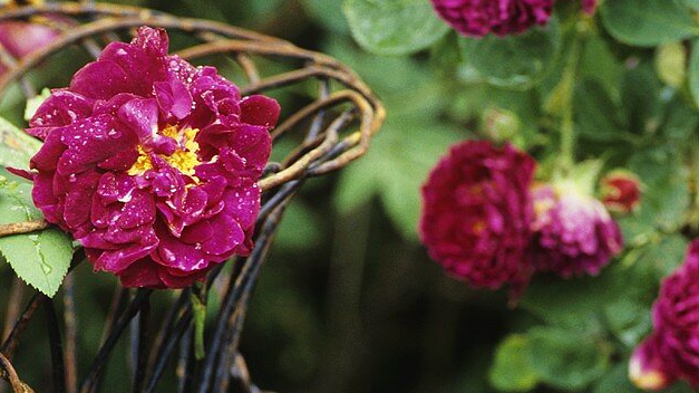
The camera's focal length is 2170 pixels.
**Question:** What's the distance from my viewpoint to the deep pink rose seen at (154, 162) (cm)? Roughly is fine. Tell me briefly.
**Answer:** 71 centimetres or so.

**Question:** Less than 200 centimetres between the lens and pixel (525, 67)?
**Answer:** yes

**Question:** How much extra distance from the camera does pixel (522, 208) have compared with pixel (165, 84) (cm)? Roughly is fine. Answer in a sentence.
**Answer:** That's about 29 centimetres.

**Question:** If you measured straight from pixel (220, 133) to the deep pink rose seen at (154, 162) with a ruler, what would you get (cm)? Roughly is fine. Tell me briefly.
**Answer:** About 3 centimetres apart.

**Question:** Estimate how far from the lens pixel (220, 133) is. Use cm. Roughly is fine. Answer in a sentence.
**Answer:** Its depth is about 72 centimetres.

